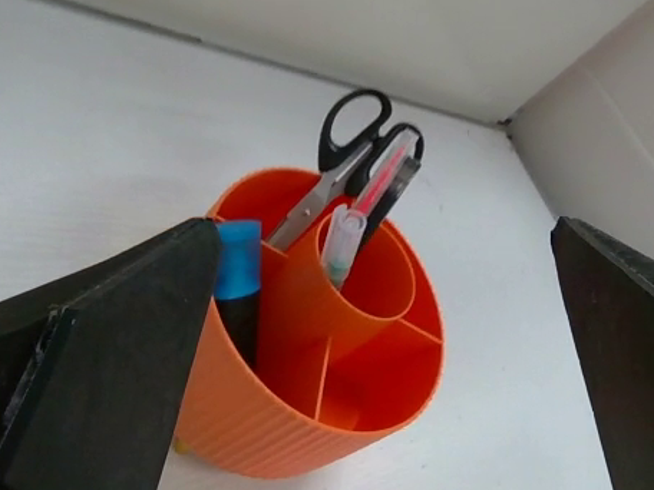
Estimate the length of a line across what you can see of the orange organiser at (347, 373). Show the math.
True size ≈ 9.0 cm
Edge pixels: (261, 284), (356, 449)
Size in pixels = √((356 - 261)² + (449 - 284)²) = 190 px
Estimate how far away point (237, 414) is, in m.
0.240
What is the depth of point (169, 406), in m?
0.119
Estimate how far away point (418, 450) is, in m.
0.380
